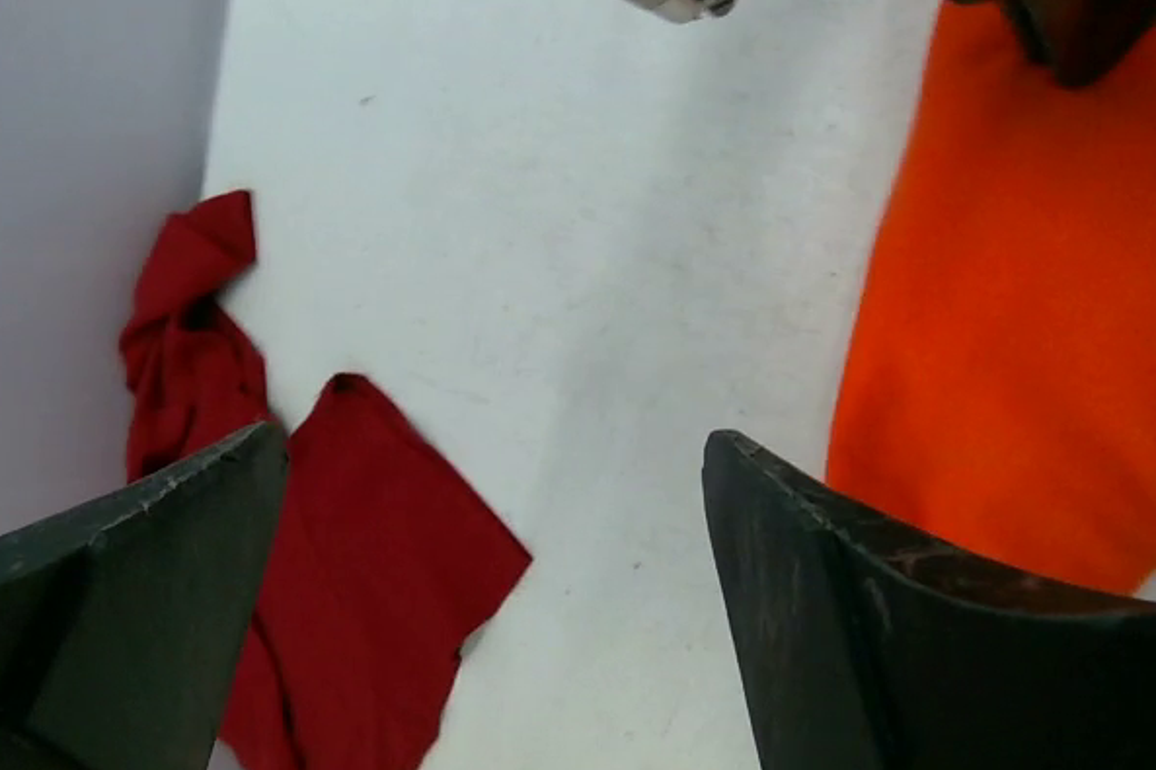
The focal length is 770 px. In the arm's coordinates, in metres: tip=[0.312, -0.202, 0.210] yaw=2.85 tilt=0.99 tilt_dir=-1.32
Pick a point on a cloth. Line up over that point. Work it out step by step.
Cloth: pixel (390, 560)
Where the gripper would land: (818, 367)
Offset right in the picture ≈ -0.254 m
Offset up in the picture ≈ -0.136 m
Picture right, in the arm's axes = (cos(yaw), sin(yaw)) = (cos(2.85), sin(2.85)) = (-0.958, 0.287)
Picture up, in the arm's axes = (-sin(yaw), cos(yaw)) = (-0.287, -0.958)
Move = offset right × picture right + offset up × picture up = -0.254 × (-0.958, 0.287) + (-0.136) × (-0.287, -0.958) = (0.282, 0.057) m
New position = tip + move = (0.312, -0.202) + (0.282, 0.057) = (0.594, -0.145) m
Distance to move = √(0.282² + 0.057²) = 0.288 m
Lined up already (within 0.02 m)? 0.288 ≥ 0.02, so no
